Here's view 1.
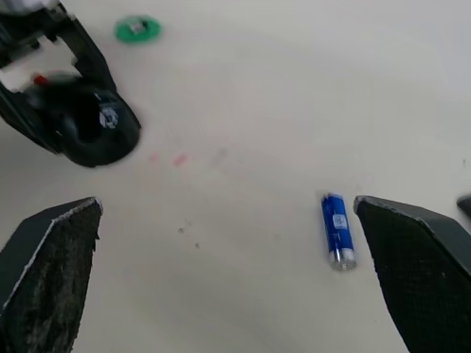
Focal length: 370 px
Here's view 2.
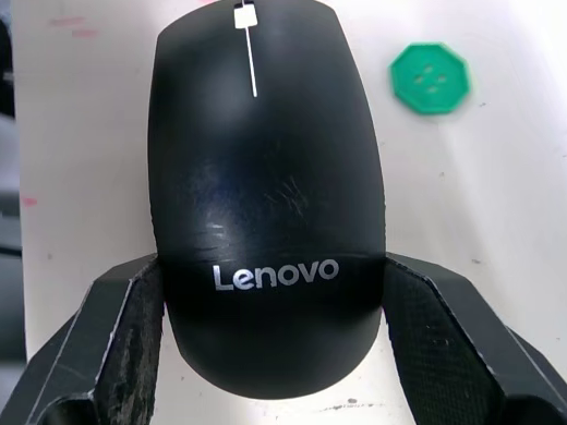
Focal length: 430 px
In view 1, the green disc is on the left.
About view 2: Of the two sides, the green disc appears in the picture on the right.
